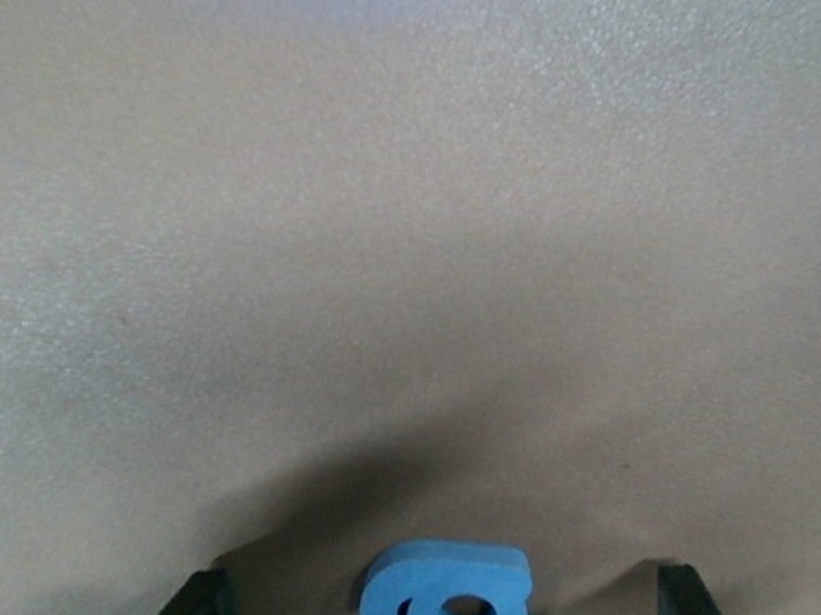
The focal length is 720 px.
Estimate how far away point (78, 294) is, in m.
0.134
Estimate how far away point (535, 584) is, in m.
0.147
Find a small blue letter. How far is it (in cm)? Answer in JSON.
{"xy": [418, 573], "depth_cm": 13.8}
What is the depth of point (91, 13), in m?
0.125
